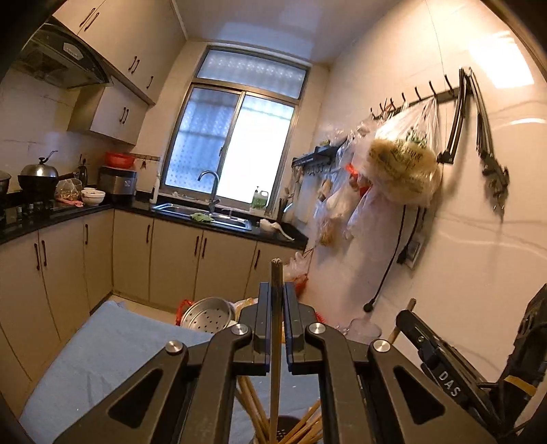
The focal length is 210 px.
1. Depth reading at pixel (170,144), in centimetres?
173
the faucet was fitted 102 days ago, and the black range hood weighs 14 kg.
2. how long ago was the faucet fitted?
102 days ago
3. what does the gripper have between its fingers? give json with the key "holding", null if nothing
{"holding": "thin wooden stick"}
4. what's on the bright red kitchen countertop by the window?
the countertop is black, not red
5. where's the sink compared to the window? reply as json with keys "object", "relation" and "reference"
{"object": "sink", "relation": "under", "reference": "window"}
